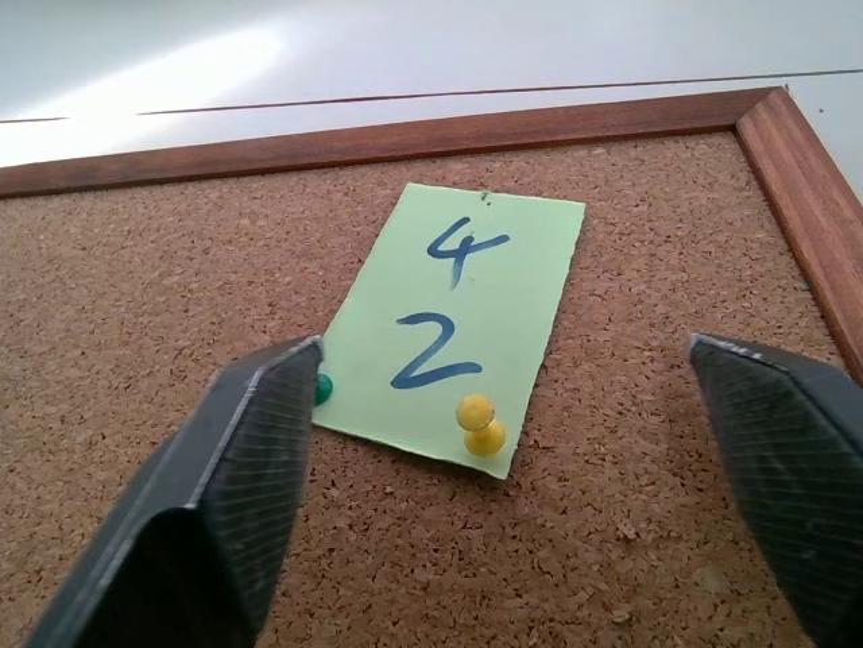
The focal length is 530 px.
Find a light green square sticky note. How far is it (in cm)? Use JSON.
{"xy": [445, 317], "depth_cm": 13.0}
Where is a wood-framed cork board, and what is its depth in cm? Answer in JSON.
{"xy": [612, 540], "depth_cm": 9.4}
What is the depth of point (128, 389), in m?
0.13
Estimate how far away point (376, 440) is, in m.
0.11
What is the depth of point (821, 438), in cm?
6.7
